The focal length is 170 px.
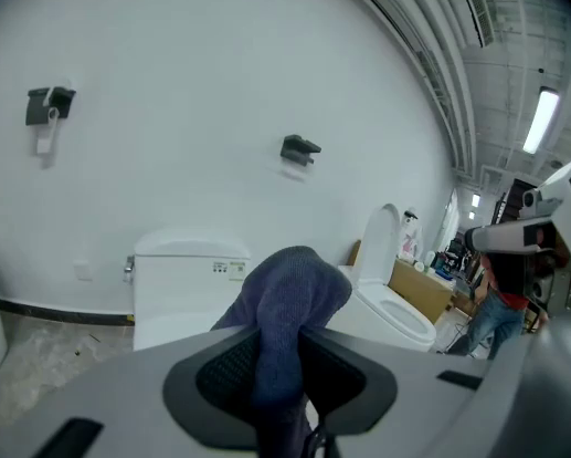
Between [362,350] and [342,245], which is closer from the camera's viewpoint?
[362,350]

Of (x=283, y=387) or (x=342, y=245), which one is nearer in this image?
(x=283, y=387)

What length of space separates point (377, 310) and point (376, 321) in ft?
0.188

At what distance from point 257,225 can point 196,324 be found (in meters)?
0.561

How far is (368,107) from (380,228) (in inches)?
33.23

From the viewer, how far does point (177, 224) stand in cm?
64.2

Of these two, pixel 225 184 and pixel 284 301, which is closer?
pixel 284 301

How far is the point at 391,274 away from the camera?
105.1 cm

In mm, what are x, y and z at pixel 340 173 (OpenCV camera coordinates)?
(357, -365, 1045)

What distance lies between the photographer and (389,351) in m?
0.059

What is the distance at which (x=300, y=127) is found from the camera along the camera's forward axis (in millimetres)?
804

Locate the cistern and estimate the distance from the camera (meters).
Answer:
(190, 278), 0.449 meters

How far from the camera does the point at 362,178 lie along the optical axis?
3.856 ft

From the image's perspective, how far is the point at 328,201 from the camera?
1.064 m

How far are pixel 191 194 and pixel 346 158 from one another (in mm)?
931

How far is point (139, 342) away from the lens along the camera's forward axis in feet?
0.885

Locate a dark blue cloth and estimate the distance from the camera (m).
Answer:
(294, 293), 0.102 m

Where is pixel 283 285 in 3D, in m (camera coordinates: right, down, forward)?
(-0.001, 0.037, 0.104)

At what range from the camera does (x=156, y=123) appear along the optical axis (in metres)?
0.482
